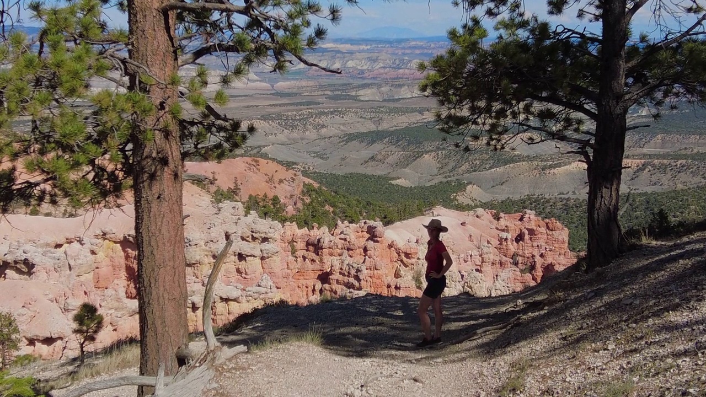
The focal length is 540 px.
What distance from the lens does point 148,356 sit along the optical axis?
4777mm

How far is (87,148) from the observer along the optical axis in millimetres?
4090

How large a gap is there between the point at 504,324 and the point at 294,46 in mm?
4210

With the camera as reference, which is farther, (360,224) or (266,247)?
(360,224)

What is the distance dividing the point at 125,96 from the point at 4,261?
46.1 ft

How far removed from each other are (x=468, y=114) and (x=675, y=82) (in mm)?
2772

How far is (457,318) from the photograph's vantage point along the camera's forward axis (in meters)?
8.47

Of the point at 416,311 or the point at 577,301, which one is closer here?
the point at 577,301

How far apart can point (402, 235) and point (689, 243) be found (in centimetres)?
1854

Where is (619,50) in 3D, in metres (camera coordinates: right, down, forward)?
(3.53, -1.97, 7.14)

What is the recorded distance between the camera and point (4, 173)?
4848 mm

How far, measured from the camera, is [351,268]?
20.5m

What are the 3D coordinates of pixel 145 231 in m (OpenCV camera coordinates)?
(-1.81, 0.29, 4.68)

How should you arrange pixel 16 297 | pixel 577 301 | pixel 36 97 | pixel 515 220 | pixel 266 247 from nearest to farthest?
1. pixel 36 97
2. pixel 577 301
3. pixel 16 297
4. pixel 266 247
5. pixel 515 220

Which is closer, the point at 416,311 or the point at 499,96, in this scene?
the point at 499,96

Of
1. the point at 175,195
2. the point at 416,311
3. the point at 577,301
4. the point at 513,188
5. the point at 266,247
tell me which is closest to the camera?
the point at 175,195

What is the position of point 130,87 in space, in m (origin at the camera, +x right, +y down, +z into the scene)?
(-1.87, -0.94, 4.53)

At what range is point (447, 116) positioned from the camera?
315 inches

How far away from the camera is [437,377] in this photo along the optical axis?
17.7ft

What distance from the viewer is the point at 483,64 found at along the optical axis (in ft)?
23.5

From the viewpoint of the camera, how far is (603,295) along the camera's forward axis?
19.4 feet

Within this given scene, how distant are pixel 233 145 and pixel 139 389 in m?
2.82

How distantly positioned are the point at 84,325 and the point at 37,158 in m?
4.96
